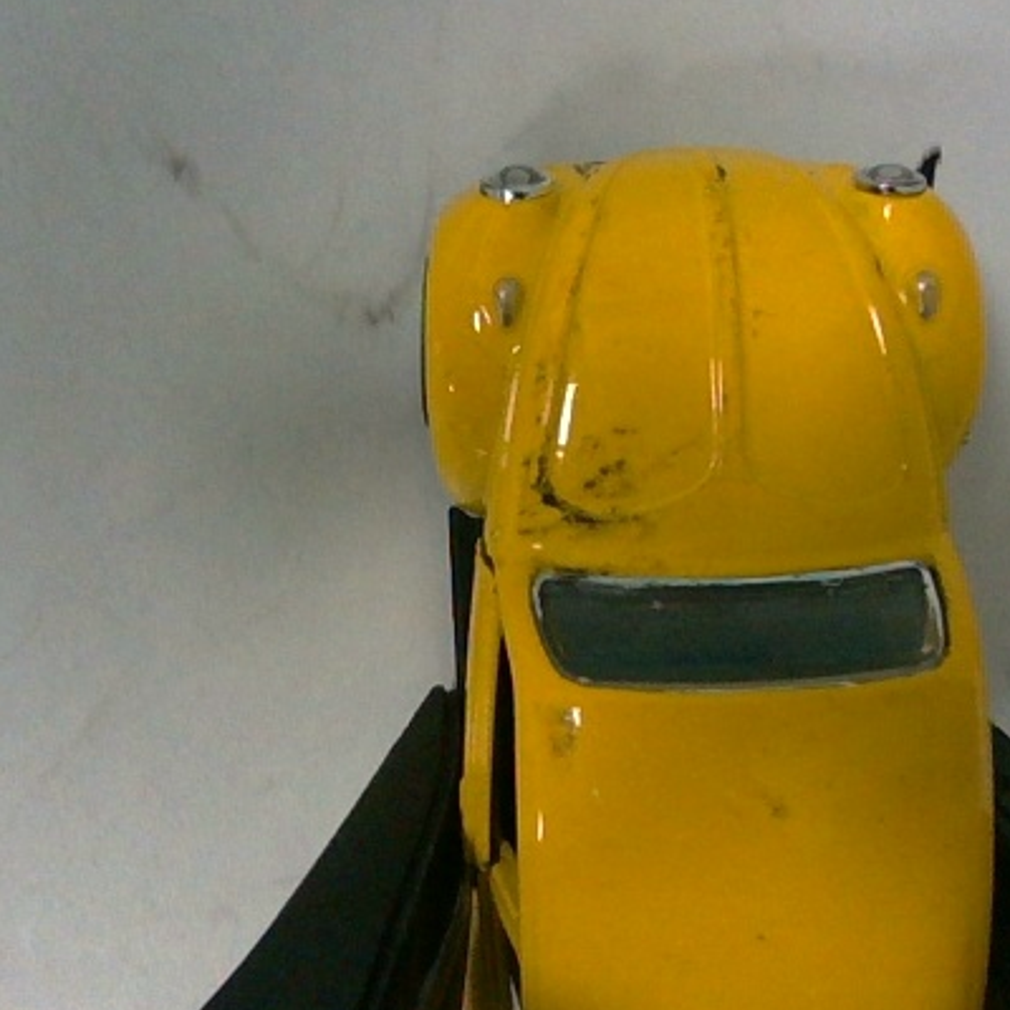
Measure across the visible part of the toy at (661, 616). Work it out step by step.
Real span ≈ 3.8 cm
Edge pixels: (472, 620), (969, 611)
Span in the image = sqrt((969 - 472)^2 + (620 - 611)^2) = 497 px
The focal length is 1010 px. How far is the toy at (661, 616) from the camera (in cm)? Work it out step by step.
Depth = focal length * real span / span in the image = 1010 * 3.8 / 497 = 7.7 cm
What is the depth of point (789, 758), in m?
0.071
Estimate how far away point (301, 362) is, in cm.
10.3
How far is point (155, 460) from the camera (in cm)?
10.3
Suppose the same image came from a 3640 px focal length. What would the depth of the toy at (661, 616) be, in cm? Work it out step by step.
Depth = focal length * real span / span in the image = 3640 * 3.8 / 497 = 27.8 cm
